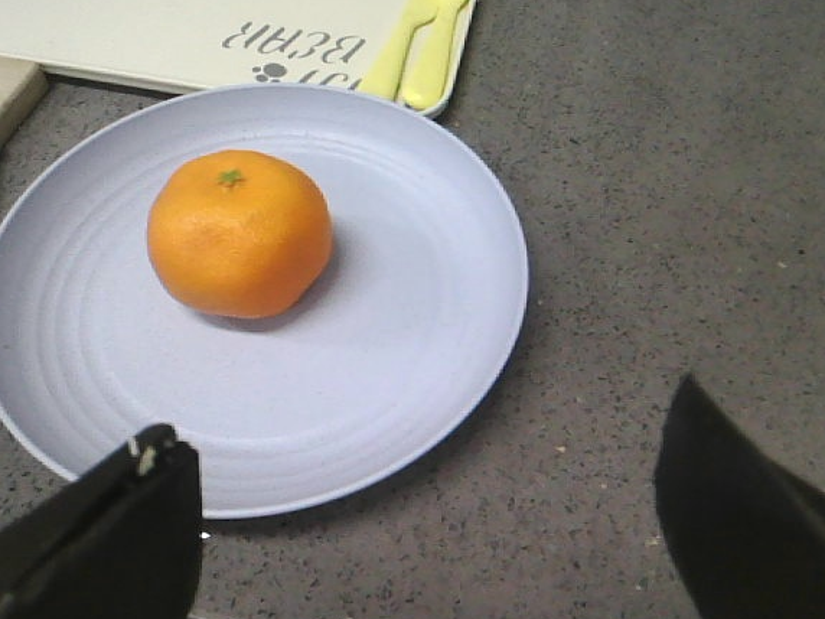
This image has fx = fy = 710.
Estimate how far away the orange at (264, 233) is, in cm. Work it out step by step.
Physical size: about 7.2 cm
Opposite edges: (147, 233), (331, 233)
Size in the image = 331 - 147 = 184 px
Depth = focal length * physical size / size in the image = 710 * 7.2 / 184 = 27.8 cm
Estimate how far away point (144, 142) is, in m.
0.352
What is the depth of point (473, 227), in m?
0.332
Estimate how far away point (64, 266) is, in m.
0.320
